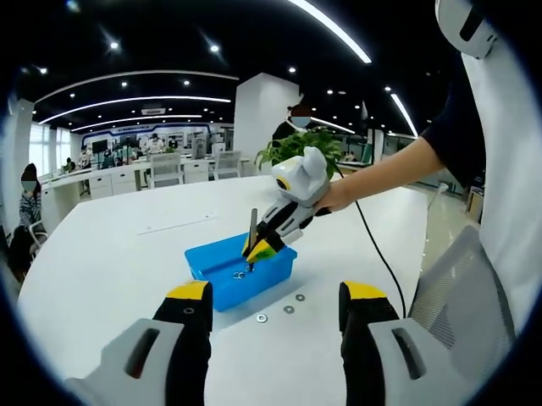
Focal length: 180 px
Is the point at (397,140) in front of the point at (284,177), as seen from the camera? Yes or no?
No
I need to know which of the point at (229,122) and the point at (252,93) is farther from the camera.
The point at (229,122)
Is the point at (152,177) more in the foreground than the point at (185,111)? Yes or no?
Yes
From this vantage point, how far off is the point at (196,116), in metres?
~5.01 metres
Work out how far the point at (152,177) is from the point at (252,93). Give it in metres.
~2.53 metres
